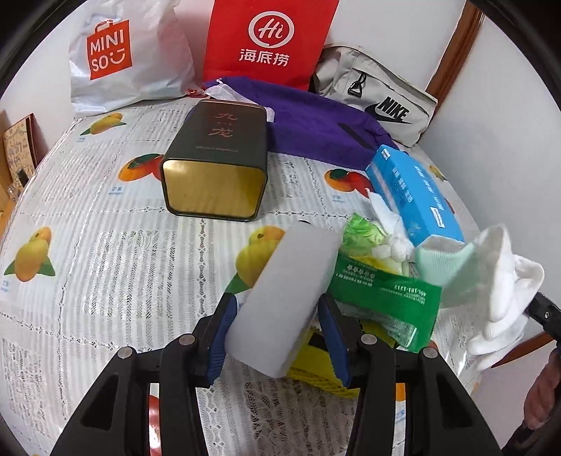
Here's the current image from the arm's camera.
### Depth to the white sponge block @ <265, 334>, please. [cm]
Close to 8.7 centimetres.

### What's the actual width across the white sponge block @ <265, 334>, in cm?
About 3.2 centimetres across.

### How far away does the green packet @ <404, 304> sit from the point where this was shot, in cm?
It's about 11.1 centimetres away.

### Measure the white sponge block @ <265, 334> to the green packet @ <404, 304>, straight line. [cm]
I get 8.5 centimetres.

